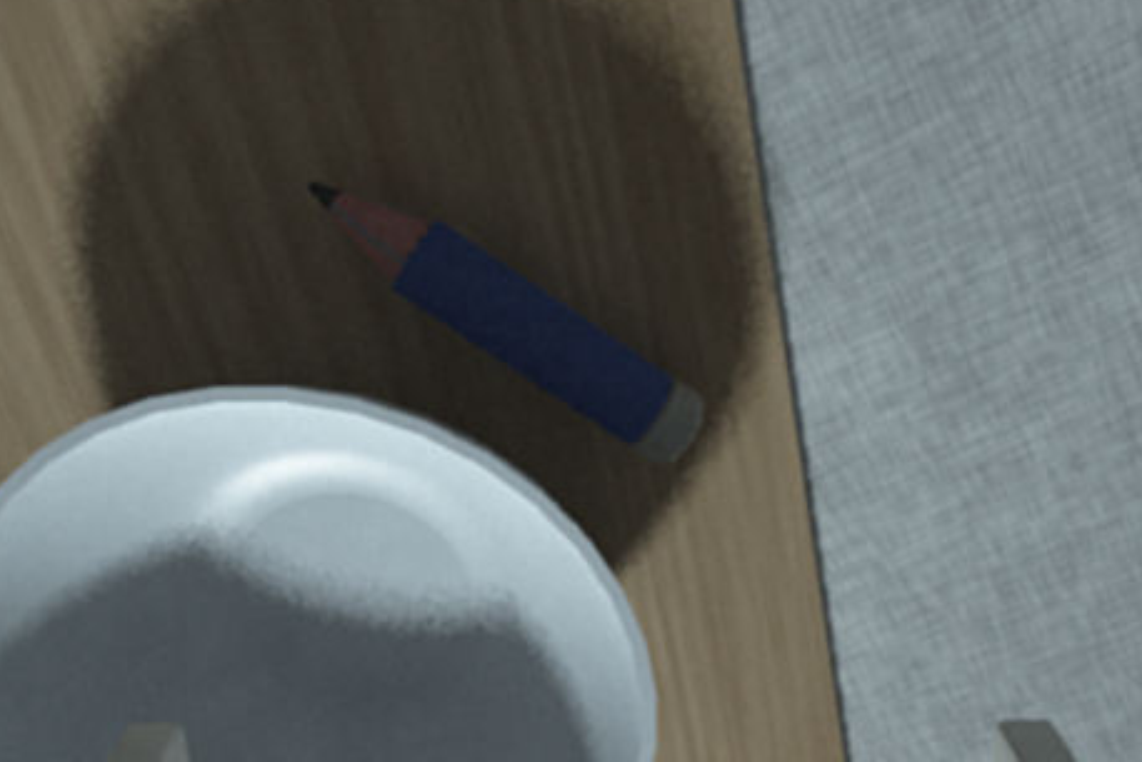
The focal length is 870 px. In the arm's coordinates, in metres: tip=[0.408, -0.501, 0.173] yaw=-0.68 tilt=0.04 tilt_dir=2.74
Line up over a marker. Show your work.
Marker: pixel (521, 326)
Spot straight below the gripper: (601, 446)
Offset right in the image ≈ -0.016 m
Offset up in the image ≈ 0.036 m
Image right, in the arm's axes = (cos(yaw), sin(yaw)) = (cos(-0.68), sin(-0.68)) = (0.778, -0.629)
Image up, in the arm's axes = (-sin(yaw), cos(yaw)) = (0.629, 0.778)
Move = offset right × image right + offset up × image up = -0.016 × (0.778, -0.629) + 0.036 × (0.629, 0.778) = (0.010, 0.038) m
New position = tip + move = (0.408, -0.501) + (0.010, 0.038) = (0.418, -0.463) m
Length of the move = √(0.010² + 0.038²) = 0.039 m
Lined up to begin with (within 0.02 m)? 0.039 ≥ 0.02, so no
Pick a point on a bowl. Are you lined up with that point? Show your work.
Bowl: pixel (288, 595)
Spot straight below the gripper: (601, 446)
Offset right in the image ≈ -0.077 m
Offset up in the image ≈ -0.040 m
Image right, in the arm's axes = (cos(yaw), sin(yaw)) = (cos(-0.68), sin(-0.68)) = (0.778, -0.629)
Image up, in the arm's axes = (-sin(yaw), cos(yaw)) = (0.629, 0.778)
Move = offset right × image right + offset up × image up = -0.077 × (0.778, -0.629) + (-0.040) × (0.629, 0.778) = (-0.085, 0.017) m
New position = tip + move = (0.408, -0.501) + (-0.085, 0.017) = (0.323, -0.484) m
Length of the move = √((-0.085)² + 0.017²) = 0.087 m
Lined up (within 0.02 m)? 0.087 ≥ 0.02, so no
